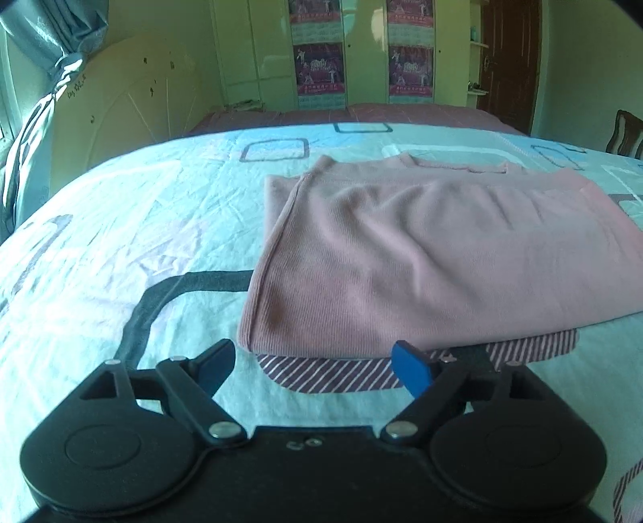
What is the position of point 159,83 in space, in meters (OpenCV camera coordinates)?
(-0.722, -0.882, 1.045)

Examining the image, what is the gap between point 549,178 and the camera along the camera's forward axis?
1.124 feet

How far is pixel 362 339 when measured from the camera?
6.99 inches

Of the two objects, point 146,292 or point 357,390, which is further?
point 146,292

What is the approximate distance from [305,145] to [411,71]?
86.28 inches

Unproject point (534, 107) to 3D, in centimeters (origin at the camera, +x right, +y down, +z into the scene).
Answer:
(246.0, -186.6, 229.4)

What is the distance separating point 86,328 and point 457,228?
1.072ft

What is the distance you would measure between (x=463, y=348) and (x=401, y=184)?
201mm

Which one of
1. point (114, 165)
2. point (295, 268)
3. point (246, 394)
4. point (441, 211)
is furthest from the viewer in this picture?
point (114, 165)

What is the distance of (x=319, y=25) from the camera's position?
1.684 m

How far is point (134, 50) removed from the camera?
31.43 inches

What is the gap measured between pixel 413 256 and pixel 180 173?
35.2cm

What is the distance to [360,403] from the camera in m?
0.152

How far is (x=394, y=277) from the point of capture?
209 millimetres

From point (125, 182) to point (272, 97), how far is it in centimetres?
209.6

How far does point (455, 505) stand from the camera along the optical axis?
0.037m

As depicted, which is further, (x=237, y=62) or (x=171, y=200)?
(x=237, y=62)

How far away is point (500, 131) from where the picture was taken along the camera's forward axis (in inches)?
48.20

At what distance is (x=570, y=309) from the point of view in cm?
17.7

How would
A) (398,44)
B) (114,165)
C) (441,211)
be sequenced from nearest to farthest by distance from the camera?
1. (441,211)
2. (114,165)
3. (398,44)

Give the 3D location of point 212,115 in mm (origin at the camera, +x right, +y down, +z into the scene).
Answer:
(-665, -1023, 1668)

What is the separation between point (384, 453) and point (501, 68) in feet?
11.438

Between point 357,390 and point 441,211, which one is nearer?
point 357,390
